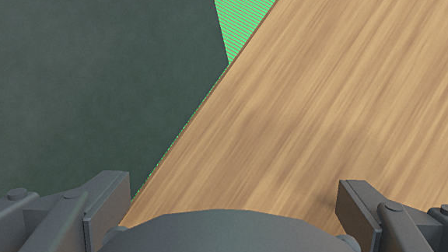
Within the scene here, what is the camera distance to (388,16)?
0.435 feet

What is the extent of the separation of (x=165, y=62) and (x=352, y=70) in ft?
2.180

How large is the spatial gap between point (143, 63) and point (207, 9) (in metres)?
0.223

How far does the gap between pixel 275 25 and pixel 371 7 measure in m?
0.041

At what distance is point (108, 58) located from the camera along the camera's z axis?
0.579 meters

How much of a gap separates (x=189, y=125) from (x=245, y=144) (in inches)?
0.95

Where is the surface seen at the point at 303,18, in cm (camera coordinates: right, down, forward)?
(3.4, -4.5, 13.7)

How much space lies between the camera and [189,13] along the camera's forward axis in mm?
727

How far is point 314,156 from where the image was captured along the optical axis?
0.397 ft

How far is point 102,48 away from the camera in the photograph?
0.552 m

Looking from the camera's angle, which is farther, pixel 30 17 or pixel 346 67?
pixel 30 17

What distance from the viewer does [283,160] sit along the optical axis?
0.400 feet

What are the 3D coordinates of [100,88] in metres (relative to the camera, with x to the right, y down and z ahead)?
(-0.228, -0.068, 0.605)

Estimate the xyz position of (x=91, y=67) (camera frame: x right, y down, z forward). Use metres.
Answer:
(-0.223, -0.099, 0.557)

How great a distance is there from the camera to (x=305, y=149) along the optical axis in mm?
122

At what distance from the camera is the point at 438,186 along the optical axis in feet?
0.370

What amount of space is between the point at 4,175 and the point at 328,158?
56.0 cm

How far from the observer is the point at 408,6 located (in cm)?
13.3

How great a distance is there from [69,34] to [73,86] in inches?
3.73
